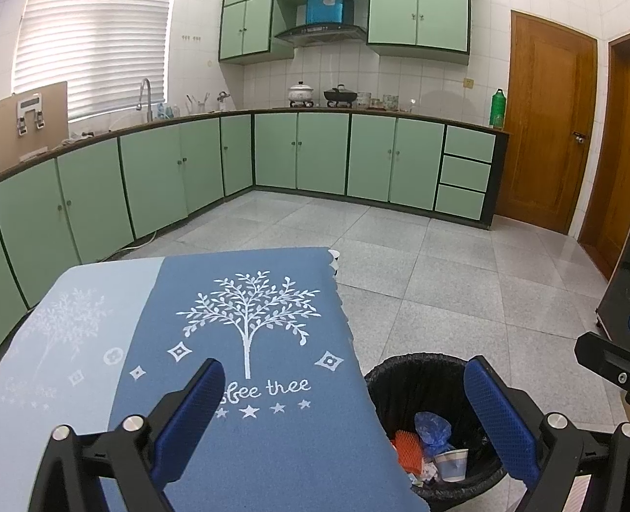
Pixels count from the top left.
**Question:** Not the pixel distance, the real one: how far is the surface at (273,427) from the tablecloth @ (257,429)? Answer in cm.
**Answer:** 1.7

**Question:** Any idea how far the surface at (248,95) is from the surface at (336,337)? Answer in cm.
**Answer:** 331.1

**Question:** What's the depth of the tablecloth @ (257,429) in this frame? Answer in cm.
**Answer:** 24.8

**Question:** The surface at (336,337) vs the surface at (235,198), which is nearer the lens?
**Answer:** surface at (336,337)

